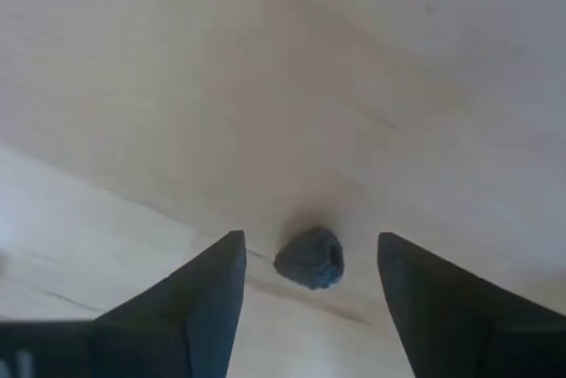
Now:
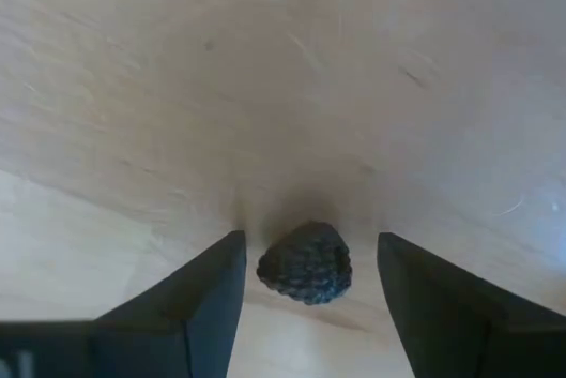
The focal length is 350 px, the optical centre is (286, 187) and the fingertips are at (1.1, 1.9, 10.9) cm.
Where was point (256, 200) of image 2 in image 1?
[270, 211]
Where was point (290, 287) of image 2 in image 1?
[298, 276]
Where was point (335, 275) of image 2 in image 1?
[333, 267]
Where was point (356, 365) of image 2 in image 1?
[361, 355]
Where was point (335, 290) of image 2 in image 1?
[334, 280]
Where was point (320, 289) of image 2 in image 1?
[322, 278]
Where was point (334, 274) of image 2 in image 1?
[332, 266]
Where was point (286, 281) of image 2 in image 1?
[295, 270]
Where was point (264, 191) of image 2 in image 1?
[276, 204]
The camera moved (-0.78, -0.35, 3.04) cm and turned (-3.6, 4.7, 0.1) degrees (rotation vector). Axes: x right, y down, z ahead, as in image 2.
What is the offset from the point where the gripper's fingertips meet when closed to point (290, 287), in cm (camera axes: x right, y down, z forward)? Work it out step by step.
In image 1: (298, 276)
Lens distortion: small
With the camera's turn undone = (298, 276) rotated by (3.6, -4.7, -0.1) degrees = (269, 253)
Shift in y = 253 - 287 = -34 px
Pixels from centre = 253 - 187 = 66 px
Depth = (focal length × move down - pixels from centre × move ahead) / shift = (350 × (-0.35) - 66 × 3.04) / (-34) = (-122.5 - 200.64) / (-34) = -323.14 / (-34) = 9.5 cm
Right of the camera = (x - centre x) × depth / focal length = (290 - 286) × 9.5 / 350 = 0.1 cm
Down from the camera = (y - centre y) × depth / focal length = (287 - 187) × 9.5 / 350 = 2.7 cm
Offset = (right, down, depth) - fingertips = (0.1, 2.7, 9.5) - (1.1, 1.9, 10.9) = (-1.0, 0.8, -1.4) cm
Between the fingers? yes
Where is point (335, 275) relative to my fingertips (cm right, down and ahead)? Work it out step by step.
In image 1: (333, 267)
Lens distortion: small
With the camera's turn undone = (333, 267) rotated by (3.6, -4.7, -0.1) degrees = (304, 244)
Shift in x = 304 - 335 = -31 px
Pixels from centre = 304 - 286 = 18 px
Depth = (focal length × move right - pixels from centre × move ahead) / shift = (350 × (-0.78) - 18 × 3.04) / (-31) = (-273 - 54.72) / (-31) = -327.72 / (-31) = 10.6 cm
Right of the camera = (x - centre x) × depth / focal length = (335 - 286) × 10.6 / 350 = 1.5 cm
Down from the camera = (y - centre y) × depth / focal length = (275 - 187) × 10.6 / 350 = 2.7 cm
Offset = (right, down, depth) - fingertips = (1.5, 2.7, 10.6) - (1.1, 1.9, 10.9) = (0.4, 0.8, -0.3) cm
Between the fingers? yes
